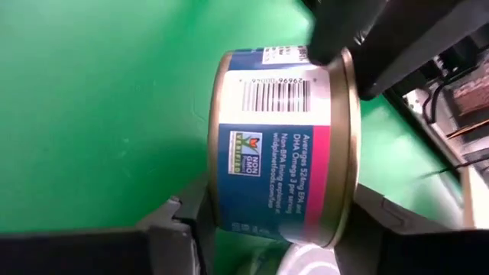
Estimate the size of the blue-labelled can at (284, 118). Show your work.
Actual span: about 6.6 cm
Edge pixels: (277, 239), (289, 46)
Span in pixels = sqrt((289 - 277)^2 + (239 - 46)^2) = 193 px
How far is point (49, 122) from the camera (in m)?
0.103
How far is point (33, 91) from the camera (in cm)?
10.5
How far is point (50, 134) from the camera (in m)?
0.101
